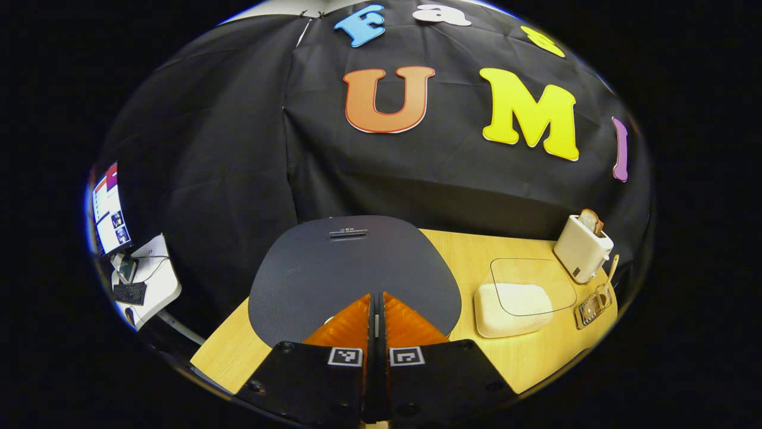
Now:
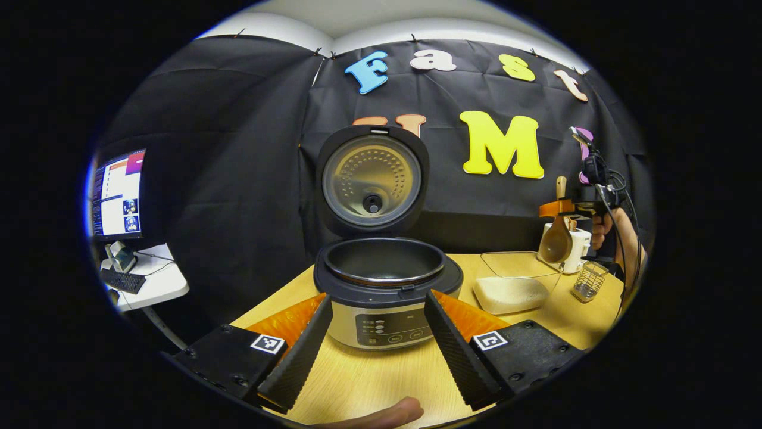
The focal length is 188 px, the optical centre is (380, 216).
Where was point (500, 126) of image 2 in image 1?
[531, 91]
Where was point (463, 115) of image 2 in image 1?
[484, 72]
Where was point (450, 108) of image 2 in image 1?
[467, 62]
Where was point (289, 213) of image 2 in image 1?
[278, 183]
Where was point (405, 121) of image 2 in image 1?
[408, 74]
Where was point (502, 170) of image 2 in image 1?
[531, 143]
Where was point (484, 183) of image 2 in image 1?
[508, 156]
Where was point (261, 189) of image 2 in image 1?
[243, 162]
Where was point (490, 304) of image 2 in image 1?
[485, 322]
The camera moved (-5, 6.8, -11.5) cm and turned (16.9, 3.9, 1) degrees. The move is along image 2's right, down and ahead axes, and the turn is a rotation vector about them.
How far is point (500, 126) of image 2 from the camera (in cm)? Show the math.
Same point in image 1: (531, 91)
Lens distortion: too large to triangulate
Depth ≈ 51.5 cm
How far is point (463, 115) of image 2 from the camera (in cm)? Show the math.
Same point in image 1: (484, 72)
Lens distortion: too large to triangulate
Depth ≈ 56.7 cm
